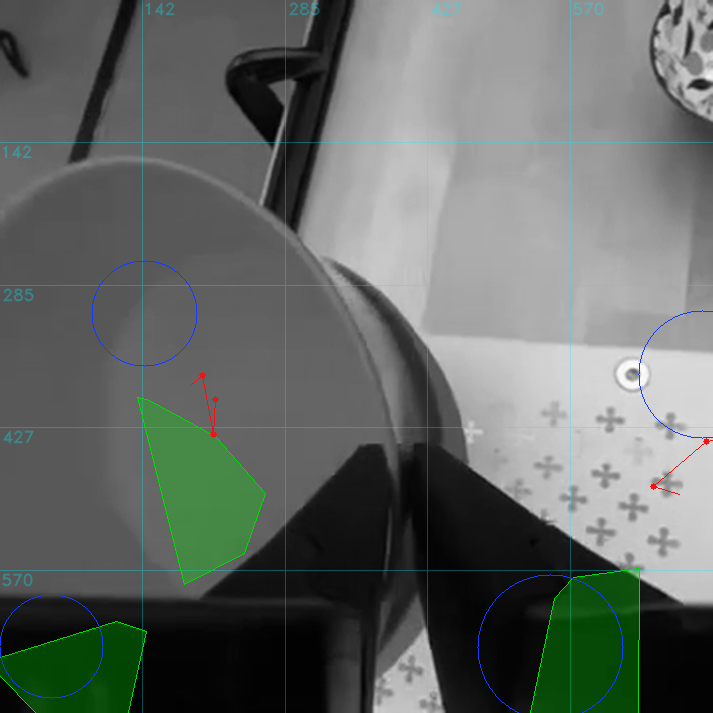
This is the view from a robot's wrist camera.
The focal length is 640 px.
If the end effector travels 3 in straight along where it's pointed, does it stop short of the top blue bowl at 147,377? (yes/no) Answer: no
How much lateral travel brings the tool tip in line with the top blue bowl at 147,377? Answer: 2.3 in left
